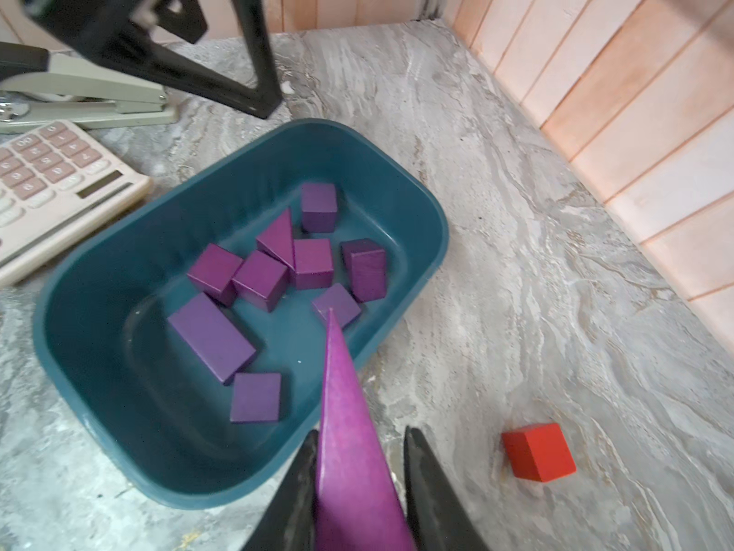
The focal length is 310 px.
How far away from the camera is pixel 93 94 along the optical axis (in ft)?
0.893

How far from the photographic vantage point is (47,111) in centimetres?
27.6

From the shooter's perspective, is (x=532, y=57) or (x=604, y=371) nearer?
(x=604, y=371)

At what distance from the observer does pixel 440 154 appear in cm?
36.3

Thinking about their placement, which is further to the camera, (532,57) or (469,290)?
(532,57)

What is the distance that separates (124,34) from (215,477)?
0.198 meters

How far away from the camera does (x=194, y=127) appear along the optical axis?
1.038 ft

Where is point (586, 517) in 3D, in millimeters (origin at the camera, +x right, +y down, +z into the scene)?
(161, 164, 227)

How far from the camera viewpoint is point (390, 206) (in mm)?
284

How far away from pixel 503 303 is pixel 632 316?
0.466 feet

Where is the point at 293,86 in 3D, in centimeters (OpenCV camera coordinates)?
(-8.8, -21.3, 37.0)

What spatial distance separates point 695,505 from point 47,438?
0.464m

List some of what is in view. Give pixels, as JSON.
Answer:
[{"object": "purple wedge", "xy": [341, 395]}]

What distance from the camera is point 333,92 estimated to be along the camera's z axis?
1.236ft

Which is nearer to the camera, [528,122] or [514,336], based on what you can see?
[514,336]

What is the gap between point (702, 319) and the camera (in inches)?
12.83

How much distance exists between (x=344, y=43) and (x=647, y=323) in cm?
48.1

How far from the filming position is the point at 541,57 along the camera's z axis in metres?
0.444
